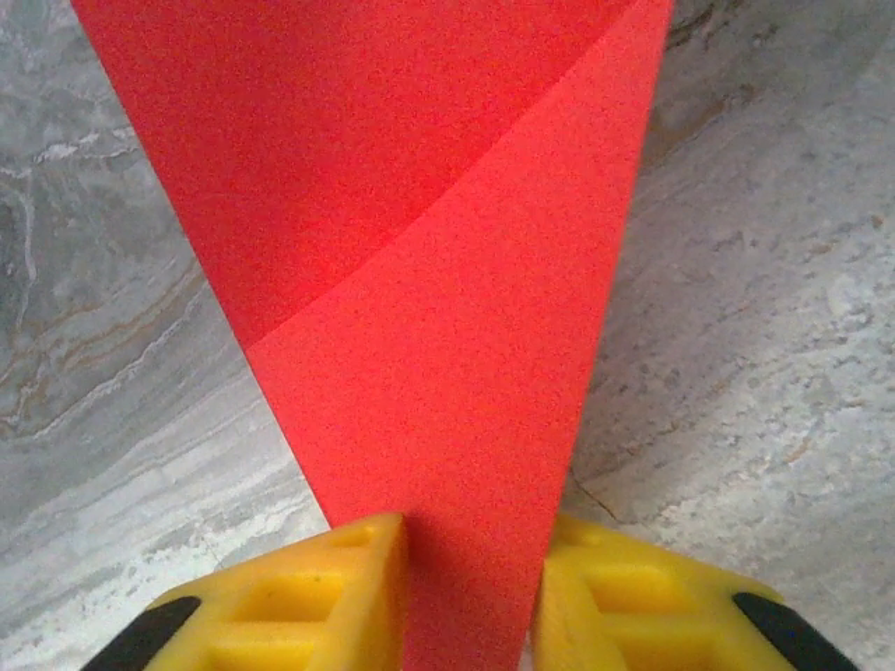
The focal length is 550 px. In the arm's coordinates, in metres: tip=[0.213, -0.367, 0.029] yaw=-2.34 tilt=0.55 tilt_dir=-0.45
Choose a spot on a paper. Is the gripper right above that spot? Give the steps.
Paper: at (449, 278)
Where the gripper would land: (462, 542)
Offset right in the picture ≈ -0.002 m
Offset up in the picture ≈ 0.045 m
Picture right, in the arm's axes = (cos(yaw), sin(yaw)) = (cos(-2.34), sin(-2.34)) = (-0.696, -0.718)
Picture up, in the arm's axes = (-sin(yaw), cos(yaw)) = (0.718, -0.696)
Move = offset right × picture right + offset up × picture up = -0.002 × (-0.696, -0.718) + 0.045 × (0.718, -0.696) = (0.034, -0.030) m
Goal = tip + move = (0.213, -0.367) + (0.034, -0.030) = (0.247, -0.397) m
Length of the move = √(0.034² + (-0.030)²) = 0.045 m
Lined up (within 0.02 m)? 0.045 ≥ 0.02, so no
